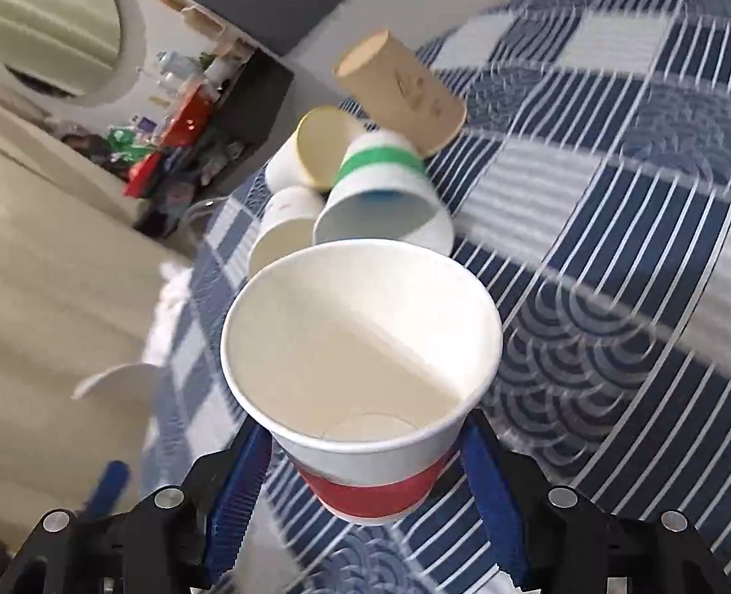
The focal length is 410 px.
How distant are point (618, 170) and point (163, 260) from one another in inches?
48.79

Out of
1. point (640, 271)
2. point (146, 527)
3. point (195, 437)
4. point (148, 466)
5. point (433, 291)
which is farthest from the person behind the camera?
point (148, 466)

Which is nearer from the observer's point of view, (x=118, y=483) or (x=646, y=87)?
(x=646, y=87)

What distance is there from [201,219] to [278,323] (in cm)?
94.3

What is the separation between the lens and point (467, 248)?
224mm

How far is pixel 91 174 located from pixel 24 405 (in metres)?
0.771

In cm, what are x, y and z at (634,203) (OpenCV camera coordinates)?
(12.7, -4.6, 15.9)

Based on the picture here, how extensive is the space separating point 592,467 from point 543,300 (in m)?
0.079

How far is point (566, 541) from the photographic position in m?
0.060

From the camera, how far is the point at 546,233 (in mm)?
190

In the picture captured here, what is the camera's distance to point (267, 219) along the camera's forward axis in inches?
10.83

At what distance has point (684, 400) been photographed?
114 millimetres

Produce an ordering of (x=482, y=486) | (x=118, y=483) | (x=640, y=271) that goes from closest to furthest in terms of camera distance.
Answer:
(x=482, y=486), (x=640, y=271), (x=118, y=483)

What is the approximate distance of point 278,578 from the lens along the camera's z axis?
8.39 inches

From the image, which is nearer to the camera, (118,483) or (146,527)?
(146,527)

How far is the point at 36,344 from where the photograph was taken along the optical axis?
0.853 meters

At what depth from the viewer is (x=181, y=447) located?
38.2 cm

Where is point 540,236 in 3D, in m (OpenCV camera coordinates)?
(0.088, -0.031, 0.192)

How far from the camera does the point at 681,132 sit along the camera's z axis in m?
0.148

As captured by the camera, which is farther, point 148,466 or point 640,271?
point 148,466

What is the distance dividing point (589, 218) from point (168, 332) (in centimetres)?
99.7

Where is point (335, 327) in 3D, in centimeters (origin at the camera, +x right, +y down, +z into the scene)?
(-1.0, 1.0, 13.4)

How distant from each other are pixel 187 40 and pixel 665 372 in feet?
3.928
